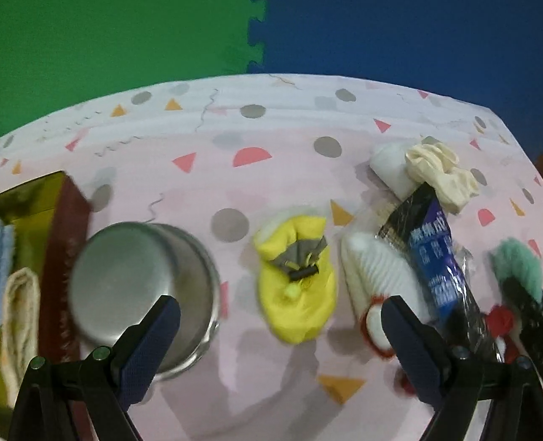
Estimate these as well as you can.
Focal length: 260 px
The upturned steel bowl: less than 6 centimetres from camera?
No.

In this picture, how far from the camera is the spot at x=330, y=248? A rough figure will do. Reply in plain English.
The camera is 21 centimetres from the spot at x=330, y=248.

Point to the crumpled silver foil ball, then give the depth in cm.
I don't see a crumpled silver foil ball.

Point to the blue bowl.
I don't see the blue bowl anywhere in the frame.

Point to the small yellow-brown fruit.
I can't find the small yellow-brown fruit in this picture.

